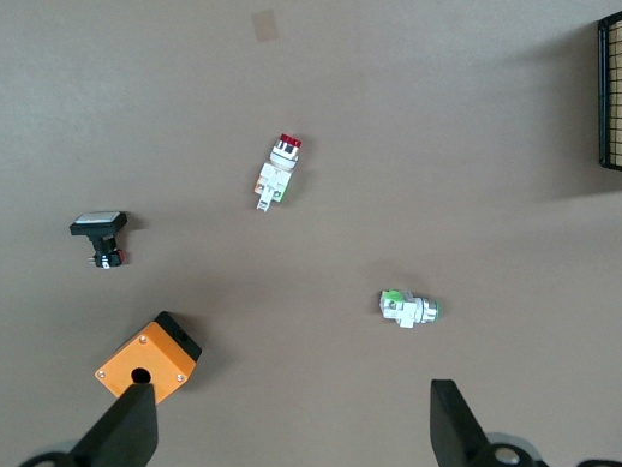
Q: I'd like the distance from the camera to the point at 175,132.
A: 510 mm
Q: i need the depth for the point at 556,31
A: 467 mm
Q: What's the straight distance from the point at 216,441 over to the point at 204,325?
A: 162 mm
Q: If you stretched a string from the point at 567,415 straight to the point at 303,187, how long would it be?
A: 442 mm
Q: depth from camera for the point at 303,187
A: 521 mm
Q: If I'm looking through this camera, how far away is the point at 204,325?
A: 570 mm
Q: How far is the point at 216,441 from me, looking through this camera?
A: 612 mm
